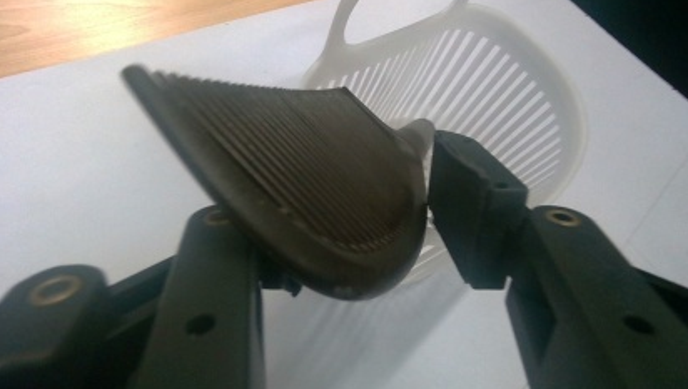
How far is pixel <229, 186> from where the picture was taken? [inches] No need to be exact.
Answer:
It's 3 inches away.
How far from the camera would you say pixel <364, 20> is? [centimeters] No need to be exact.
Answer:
Approximately 30 centimeters.
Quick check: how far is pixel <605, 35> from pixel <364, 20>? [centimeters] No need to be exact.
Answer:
Around 30 centimeters, point to point.
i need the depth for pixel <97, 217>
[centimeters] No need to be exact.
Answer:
It's about 18 centimeters away.
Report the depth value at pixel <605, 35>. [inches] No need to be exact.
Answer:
16 inches from the camera.
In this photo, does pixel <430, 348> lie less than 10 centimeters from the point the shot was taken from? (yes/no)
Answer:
no
